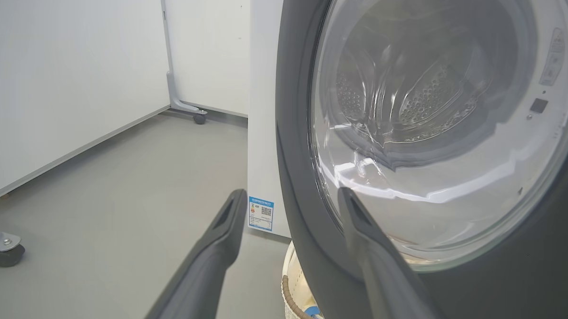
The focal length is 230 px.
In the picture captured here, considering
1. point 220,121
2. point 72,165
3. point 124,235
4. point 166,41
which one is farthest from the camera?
point 220,121

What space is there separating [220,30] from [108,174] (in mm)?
630

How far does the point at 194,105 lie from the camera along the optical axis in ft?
3.479

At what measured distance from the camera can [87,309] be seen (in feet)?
1.407

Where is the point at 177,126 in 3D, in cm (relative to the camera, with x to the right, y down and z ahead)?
(-47.8, -14.8, 104.9)

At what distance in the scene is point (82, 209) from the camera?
2.022 ft

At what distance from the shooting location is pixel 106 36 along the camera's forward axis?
2.335 ft

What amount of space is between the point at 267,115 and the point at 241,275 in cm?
35.4

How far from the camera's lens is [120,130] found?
0.875m

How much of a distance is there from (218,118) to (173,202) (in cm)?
58.4

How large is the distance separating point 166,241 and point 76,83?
55.5 centimetres

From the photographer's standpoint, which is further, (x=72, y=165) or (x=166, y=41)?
(x=166, y=41)

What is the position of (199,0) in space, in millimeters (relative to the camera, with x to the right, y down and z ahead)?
(-305, -572, 811)

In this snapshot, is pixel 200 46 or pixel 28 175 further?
pixel 200 46

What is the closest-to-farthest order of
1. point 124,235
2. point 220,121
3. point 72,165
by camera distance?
point 124,235, point 72,165, point 220,121

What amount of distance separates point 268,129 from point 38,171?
2.340ft

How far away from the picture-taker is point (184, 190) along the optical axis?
2.357ft

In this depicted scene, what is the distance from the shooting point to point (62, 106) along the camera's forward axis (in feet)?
2.154

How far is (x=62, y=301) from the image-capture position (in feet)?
1.416

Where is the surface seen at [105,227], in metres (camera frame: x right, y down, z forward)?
(-0.444, 0.170, 0.580)

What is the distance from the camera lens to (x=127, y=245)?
546 millimetres

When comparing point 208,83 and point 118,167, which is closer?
point 118,167

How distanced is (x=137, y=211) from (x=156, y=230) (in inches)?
3.67
